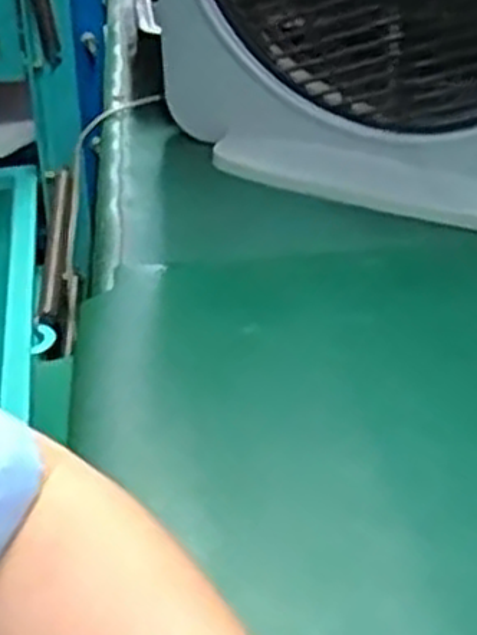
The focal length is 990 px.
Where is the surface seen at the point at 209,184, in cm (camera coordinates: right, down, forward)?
(-2.1, -9.6, 71.1)

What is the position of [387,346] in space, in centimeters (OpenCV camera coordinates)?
(8.3, 1.6, 55.4)

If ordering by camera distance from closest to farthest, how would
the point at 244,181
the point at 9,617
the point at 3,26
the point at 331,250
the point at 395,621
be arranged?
the point at 9,617 → the point at 395,621 → the point at 331,250 → the point at 244,181 → the point at 3,26

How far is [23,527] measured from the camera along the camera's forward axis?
359mm

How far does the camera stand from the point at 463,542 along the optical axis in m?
0.446

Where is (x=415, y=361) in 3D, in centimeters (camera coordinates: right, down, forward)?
(9.7, 2.3, 54.4)

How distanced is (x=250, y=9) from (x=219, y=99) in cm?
7.1

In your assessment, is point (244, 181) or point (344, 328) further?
point (244, 181)

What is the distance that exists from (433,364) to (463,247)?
0.129 m

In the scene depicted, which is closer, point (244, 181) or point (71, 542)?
point (71, 542)

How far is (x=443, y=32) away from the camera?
642 mm

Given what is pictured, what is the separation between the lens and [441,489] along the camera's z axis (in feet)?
1.550

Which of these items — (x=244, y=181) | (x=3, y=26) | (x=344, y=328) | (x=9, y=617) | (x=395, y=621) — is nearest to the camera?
(x=9, y=617)

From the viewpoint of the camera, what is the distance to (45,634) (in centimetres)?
33.5

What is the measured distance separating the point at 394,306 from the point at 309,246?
0.275 ft

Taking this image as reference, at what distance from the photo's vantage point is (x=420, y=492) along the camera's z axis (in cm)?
47.5

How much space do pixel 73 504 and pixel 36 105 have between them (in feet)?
2.094

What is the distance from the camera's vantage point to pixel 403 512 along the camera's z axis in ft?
1.544

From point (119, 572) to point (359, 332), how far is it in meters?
0.256

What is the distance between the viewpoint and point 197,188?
698 mm

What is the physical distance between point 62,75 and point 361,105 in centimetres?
33.8

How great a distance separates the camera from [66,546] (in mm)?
355

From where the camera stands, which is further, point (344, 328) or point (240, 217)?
point (240, 217)
